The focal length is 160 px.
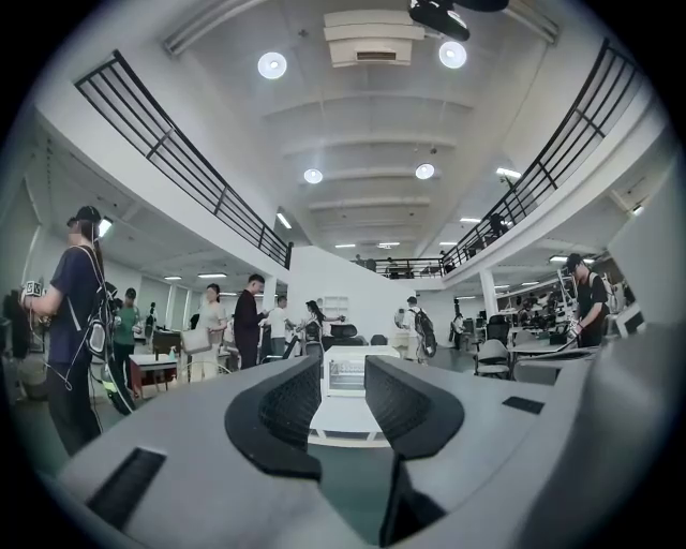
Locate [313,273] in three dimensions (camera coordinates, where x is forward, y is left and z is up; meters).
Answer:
(5.247, 0.937, -0.016)

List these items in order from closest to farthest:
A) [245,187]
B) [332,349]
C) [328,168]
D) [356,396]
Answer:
1. [356,396]
2. [332,349]
3. [245,187]
4. [328,168]

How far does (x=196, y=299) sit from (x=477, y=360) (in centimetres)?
1034.4

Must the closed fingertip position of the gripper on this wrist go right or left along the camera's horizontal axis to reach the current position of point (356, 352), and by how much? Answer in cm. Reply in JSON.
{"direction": "right", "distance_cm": 8.3}

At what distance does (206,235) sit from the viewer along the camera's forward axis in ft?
7.534

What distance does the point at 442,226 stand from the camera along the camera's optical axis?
20.438 feet

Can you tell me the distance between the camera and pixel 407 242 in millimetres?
9668

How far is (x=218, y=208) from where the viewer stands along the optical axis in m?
2.575

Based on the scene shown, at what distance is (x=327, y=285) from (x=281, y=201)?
3.379 m

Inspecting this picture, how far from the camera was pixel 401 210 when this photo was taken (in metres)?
7.272

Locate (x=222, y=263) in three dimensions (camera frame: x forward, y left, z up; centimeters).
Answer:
(406.0, 347.8, 29.9)

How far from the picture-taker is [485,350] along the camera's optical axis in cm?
186.2

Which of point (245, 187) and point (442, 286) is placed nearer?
point (245, 187)

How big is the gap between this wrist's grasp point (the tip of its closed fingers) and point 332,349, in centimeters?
107.3

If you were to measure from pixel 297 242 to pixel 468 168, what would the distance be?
26.460 ft

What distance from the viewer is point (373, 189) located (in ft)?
20.470

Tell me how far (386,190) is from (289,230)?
5.003m

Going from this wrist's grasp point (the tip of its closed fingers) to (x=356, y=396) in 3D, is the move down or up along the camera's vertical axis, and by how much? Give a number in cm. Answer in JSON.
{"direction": "down", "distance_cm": 67.3}

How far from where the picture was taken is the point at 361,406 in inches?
27.53

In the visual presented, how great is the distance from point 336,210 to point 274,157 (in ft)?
12.124

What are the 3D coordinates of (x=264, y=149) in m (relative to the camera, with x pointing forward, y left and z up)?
(3.852, 2.333, 3.729)

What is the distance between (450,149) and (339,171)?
159.91 inches

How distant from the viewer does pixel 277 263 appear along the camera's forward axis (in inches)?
185.68

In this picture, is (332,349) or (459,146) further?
(459,146)

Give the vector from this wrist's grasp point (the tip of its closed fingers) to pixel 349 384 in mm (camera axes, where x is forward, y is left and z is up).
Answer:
(800, -43, -657)

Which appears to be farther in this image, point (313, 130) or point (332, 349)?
point (313, 130)

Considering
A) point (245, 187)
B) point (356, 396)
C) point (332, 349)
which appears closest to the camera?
point (356, 396)
